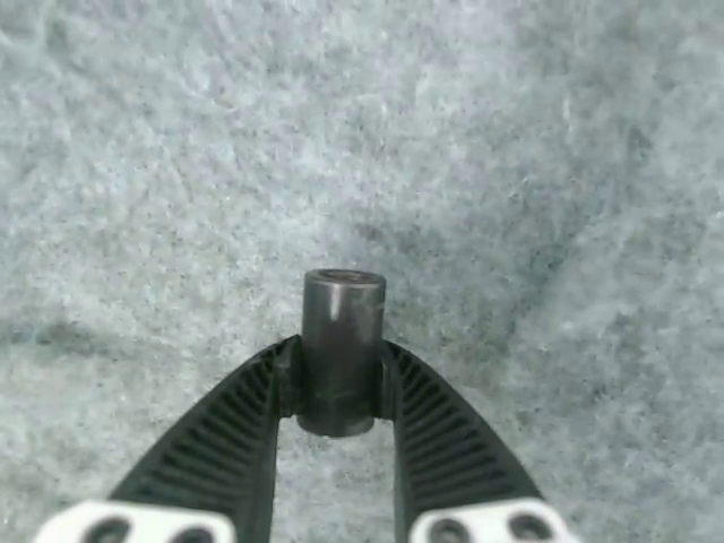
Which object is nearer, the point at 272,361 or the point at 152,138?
the point at 272,361

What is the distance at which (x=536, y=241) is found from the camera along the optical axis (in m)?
0.139

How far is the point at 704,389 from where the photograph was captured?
14.3 centimetres

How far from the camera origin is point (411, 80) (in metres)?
0.136

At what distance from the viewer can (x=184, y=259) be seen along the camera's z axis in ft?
0.453

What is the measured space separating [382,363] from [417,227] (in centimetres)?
4.1

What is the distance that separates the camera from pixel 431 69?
0.446ft

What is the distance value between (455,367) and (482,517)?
0.067 metres

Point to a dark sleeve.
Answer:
(342,328)

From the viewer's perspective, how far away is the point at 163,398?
14.1 centimetres

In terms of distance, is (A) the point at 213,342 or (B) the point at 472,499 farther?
(A) the point at 213,342

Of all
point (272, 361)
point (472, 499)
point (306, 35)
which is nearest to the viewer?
point (472, 499)

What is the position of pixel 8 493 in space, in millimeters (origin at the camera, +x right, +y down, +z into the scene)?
(-102, 62, 141)

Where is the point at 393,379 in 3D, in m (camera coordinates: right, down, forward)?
(0.004, 0.023, 0.110)

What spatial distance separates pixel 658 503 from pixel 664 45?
0.127m

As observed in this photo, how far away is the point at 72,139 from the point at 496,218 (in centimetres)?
11.4

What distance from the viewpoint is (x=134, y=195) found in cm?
13.6

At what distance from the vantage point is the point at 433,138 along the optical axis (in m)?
0.137
